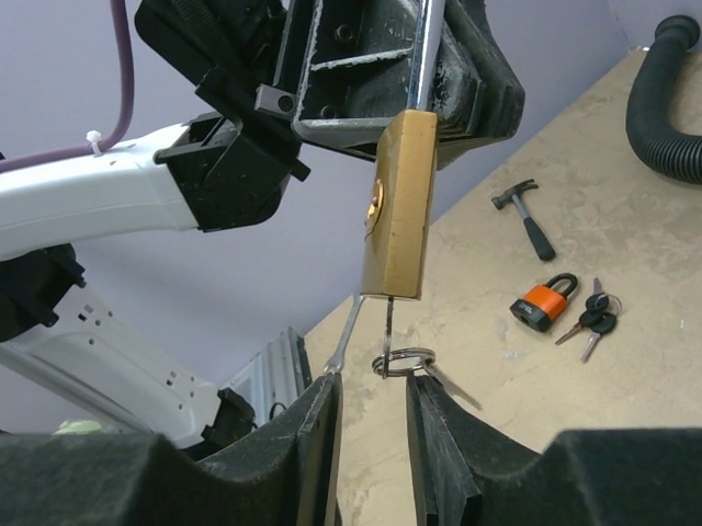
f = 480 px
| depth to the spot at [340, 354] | 69.7 cm |
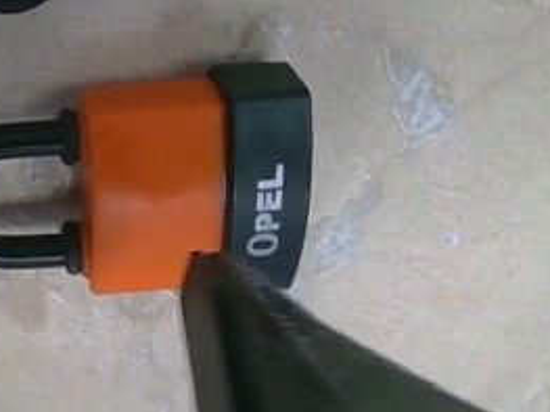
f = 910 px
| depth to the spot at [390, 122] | 20.6 cm |
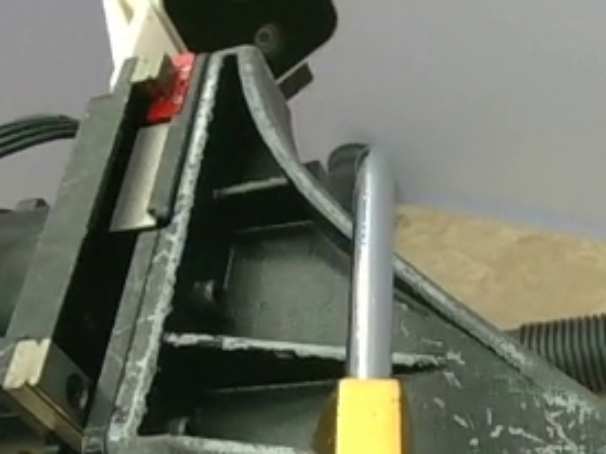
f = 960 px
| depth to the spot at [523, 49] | 64.5 cm |
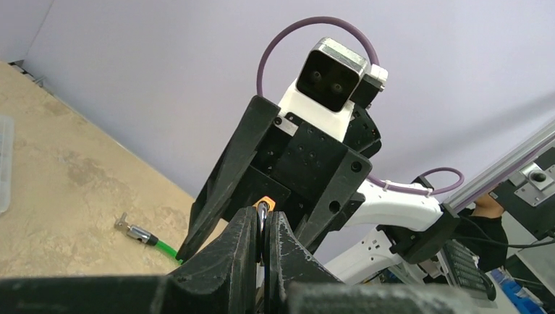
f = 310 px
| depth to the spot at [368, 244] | 58.5 cm |
